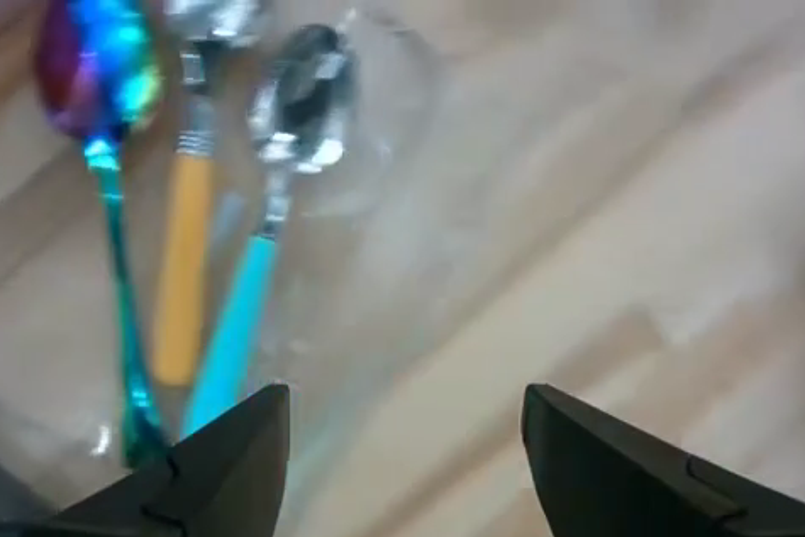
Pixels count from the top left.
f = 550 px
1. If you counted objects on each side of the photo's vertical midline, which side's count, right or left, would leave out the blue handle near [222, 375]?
Right.
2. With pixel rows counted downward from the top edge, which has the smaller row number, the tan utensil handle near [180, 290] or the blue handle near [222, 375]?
The tan utensil handle.
